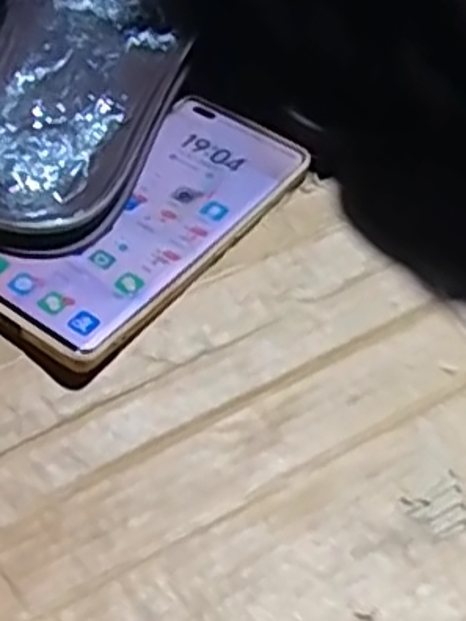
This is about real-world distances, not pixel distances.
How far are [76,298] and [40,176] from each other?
57mm

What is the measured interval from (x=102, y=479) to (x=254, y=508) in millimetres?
60

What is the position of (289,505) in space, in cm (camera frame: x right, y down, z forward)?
(2.2, 7.5, 33.6)

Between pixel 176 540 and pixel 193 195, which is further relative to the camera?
pixel 193 195

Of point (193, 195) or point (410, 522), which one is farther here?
point (193, 195)

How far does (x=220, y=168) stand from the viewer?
41.8cm

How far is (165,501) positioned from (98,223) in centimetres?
12.2

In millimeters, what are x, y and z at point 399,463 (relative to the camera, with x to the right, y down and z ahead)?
(66, 61, 353)

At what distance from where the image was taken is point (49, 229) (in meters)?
0.363

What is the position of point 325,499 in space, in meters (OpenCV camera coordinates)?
(0.036, 0.073, 0.339)

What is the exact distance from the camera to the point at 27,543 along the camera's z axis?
31.2 cm

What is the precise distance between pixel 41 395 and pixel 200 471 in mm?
70

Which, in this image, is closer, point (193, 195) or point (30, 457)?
point (30, 457)

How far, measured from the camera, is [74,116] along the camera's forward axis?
39.6 centimetres

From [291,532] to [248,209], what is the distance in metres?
0.150

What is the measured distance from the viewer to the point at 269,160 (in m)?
0.422

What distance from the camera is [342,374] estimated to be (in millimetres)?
376

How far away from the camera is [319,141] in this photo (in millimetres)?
431

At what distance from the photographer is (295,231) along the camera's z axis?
0.411m

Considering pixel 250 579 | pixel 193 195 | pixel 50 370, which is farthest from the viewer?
pixel 193 195

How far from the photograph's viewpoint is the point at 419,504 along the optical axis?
13.45 inches

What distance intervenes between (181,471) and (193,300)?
0.078 metres

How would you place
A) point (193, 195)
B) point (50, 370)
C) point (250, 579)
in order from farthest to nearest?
point (193, 195)
point (50, 370)
point (250, 579)
